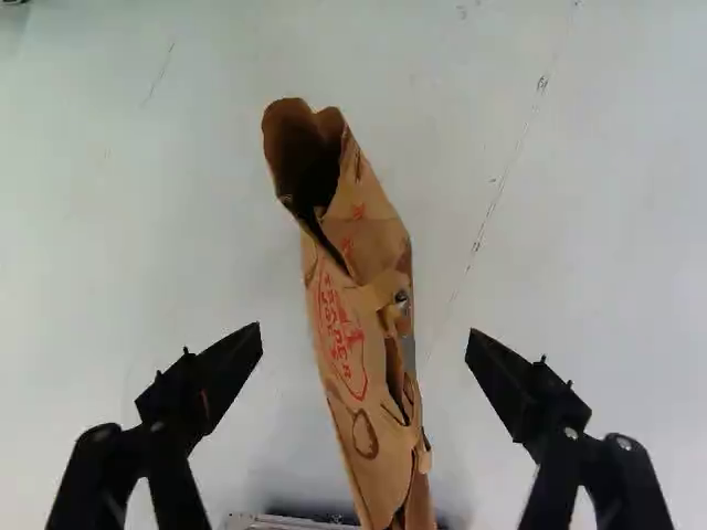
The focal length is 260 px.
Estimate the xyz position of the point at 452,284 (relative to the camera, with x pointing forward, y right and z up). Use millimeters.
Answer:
(512, 173, -18)

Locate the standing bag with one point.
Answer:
[382, 236]

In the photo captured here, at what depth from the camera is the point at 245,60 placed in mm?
458

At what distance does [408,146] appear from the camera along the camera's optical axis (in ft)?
1.57

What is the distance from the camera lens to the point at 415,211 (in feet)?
1.62

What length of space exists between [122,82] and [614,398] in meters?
1.14

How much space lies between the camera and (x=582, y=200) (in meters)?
0.49

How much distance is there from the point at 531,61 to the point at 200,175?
0.63 meters

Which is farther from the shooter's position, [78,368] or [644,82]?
[78,368]

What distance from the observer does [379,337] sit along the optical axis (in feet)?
0.64

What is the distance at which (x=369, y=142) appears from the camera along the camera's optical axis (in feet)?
1.56

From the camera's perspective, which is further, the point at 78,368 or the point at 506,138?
the point at 78,368

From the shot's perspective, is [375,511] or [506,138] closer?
[375,511]

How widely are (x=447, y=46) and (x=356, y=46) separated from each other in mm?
160

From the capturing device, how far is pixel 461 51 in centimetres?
45.5

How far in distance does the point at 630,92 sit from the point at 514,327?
0.48 meters

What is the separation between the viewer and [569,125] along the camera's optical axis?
470mm

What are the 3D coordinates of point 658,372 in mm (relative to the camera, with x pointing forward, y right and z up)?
(524, 616, -203)
